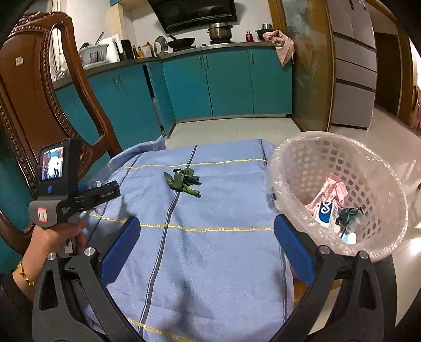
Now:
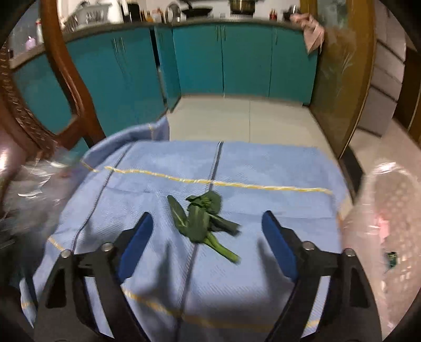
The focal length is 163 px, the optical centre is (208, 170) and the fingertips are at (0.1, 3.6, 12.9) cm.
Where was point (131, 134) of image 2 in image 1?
[139, 147]
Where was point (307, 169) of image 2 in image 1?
[250, 151]
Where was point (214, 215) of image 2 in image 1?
[187, 175]
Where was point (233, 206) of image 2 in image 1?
[200, 173]
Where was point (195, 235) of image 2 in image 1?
[176, 186]
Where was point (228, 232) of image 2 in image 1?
[196, 184]
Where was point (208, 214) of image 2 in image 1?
[184, 175]
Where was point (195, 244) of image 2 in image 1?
[178, 192]
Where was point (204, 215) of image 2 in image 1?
[182, 175]
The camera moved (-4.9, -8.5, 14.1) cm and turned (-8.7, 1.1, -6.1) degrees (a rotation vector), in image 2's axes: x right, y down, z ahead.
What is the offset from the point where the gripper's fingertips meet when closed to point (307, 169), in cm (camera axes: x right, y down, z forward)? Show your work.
In image 1: (250, 151)
Lens distortion: too large to triangulate
Estimated depth ≈ 20.0 cm
Right of the camera ≈ 14.2 cm
Down from the camera ≈ -0.1 cm
Offset = (right, down, depth) − fingertips = (14.2, -0.1, 20.0) − (0.1, 3.6, 12.9) = (14.1, -3.7, 7.1) cm
Would the fingertips close on that exact spot? no
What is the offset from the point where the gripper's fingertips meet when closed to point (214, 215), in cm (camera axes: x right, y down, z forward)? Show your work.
In image 1: (187, 175)
Lens distortion: small
Without the rotation = (187, 175) rotated by (8.7, -1.1, 6.1) degrees = (185, 148)
Parallax in y = 148 − 215 = -67 px
Pixels from centre = 148 − 170 = -22 px
Depth = (focal length × move down − pixels from centre × move ahead) ÷ parallax = (163 × (-8.5) − (-22) × 14.1) ÷ (-67) = (-1385.5 − (-310.2)) ÷ (-67) = -1075.3 ÷ (-67) = 16.0 cm
Right of the camera = (x − centre x) × depth ÷ focal length = (214 − 208) × 16.0 ÷ 163 = 0.6 cm
Down from the camera = (y − centre y) × depth ÷ focal length = (215 − 170) × 16.0 ÷ 163 = 4.4 cm
Offset = (right, down, depth) − fingertips = (0.6, 4.4, 16.0) − (0.1, 3.6, 12.9) = (0.5, 0.8, 3.1) cm
Would the fingertips close on that exact spot? no
